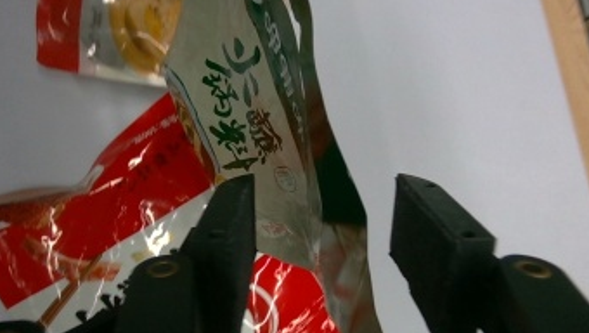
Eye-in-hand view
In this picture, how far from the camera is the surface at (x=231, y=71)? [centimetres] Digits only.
13.5

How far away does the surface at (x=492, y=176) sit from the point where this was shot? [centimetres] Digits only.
32.9

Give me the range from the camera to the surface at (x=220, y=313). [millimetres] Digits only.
75

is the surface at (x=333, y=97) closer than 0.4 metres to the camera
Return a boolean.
True

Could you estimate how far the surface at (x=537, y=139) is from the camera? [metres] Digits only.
0.353

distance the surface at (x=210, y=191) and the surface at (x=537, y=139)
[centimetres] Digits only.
30.7

